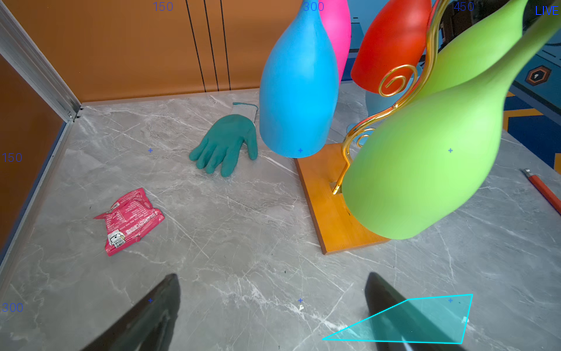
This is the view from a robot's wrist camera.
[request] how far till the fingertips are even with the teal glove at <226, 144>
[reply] 348 millimetres
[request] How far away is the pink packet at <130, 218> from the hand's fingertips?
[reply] 331 millimetres
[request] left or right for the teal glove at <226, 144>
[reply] left
